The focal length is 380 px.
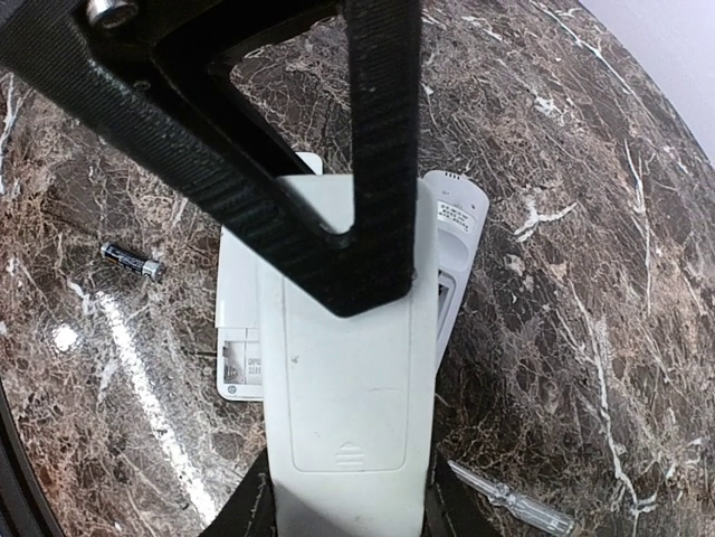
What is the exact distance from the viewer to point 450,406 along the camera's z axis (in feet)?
0.650

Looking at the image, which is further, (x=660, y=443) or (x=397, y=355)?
(x=660, y=443)

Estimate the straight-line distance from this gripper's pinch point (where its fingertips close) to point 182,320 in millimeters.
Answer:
138

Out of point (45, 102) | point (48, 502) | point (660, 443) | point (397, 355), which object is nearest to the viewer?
point (397, 355)

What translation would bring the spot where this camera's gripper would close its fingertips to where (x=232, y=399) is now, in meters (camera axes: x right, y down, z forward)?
(-0.058, 0.014, 0.086)

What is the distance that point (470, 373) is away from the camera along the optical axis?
20.5cm

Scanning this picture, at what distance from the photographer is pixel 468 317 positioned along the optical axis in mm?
215

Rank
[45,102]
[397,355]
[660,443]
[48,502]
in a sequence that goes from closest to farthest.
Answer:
[397,355], [48,502], [660,443], [45,102]

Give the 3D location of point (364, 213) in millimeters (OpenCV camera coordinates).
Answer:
(3, -8, 56)

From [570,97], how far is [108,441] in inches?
17.27

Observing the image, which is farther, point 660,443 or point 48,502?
point 660,443

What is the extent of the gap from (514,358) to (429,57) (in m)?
0.238

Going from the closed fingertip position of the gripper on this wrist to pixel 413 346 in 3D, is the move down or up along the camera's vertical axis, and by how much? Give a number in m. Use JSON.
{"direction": "up", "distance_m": 0.037}

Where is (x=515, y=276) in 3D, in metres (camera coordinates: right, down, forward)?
(0.107, 0.005, 0.226)

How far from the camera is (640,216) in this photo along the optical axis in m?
0.259

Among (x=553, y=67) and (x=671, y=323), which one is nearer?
(x=671, y=323)

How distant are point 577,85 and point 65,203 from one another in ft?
1.451

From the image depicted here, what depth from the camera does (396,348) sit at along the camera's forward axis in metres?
0.073

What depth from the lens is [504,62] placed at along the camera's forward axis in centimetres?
28.8

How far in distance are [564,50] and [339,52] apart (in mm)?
247

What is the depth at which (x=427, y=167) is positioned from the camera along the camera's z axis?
0.242 metres

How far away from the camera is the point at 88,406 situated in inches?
6.80

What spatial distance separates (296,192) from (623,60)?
0.496 meters

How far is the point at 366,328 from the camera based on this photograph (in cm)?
7.4

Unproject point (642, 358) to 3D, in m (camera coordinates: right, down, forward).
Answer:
(0.221, 0.067, 0.221)

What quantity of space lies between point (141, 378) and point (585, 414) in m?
0.272

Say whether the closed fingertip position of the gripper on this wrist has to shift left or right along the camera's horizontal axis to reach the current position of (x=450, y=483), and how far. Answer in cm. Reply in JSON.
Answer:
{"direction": "right", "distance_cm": 2.3}
